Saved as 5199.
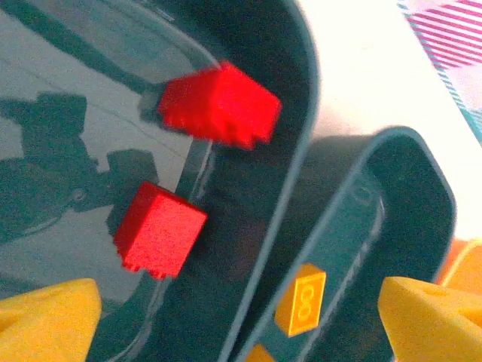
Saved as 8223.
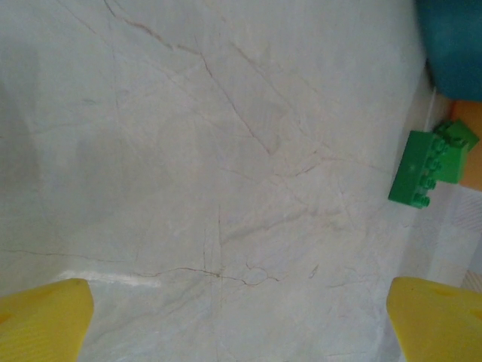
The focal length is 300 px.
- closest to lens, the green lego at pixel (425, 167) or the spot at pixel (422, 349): The spot at pixel (422, 349)
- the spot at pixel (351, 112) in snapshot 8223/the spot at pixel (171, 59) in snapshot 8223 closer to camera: The spot at pixel (171, 59) in snapshot 8223
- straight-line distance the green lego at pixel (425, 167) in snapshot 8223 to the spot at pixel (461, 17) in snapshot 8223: 11.0 centimetres
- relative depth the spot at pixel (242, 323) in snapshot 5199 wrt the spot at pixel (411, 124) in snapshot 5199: -14.6 centimetres
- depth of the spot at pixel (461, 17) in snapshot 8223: 18.2 centimetres
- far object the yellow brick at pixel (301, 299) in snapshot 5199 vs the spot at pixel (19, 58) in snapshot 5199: The yellow brick at pixel (301, 299) in snapshot 5199
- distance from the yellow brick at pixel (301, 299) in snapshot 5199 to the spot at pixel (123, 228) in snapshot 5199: 15.1 centimetres
